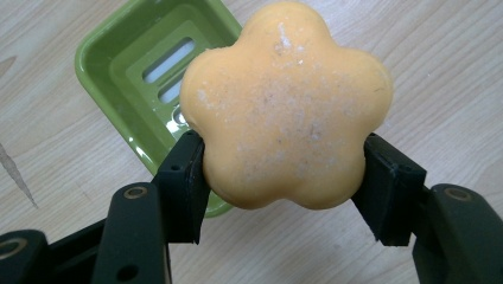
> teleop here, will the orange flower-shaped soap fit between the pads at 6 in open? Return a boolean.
True
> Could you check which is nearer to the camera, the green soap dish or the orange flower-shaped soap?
The orange flower-shaped soap.
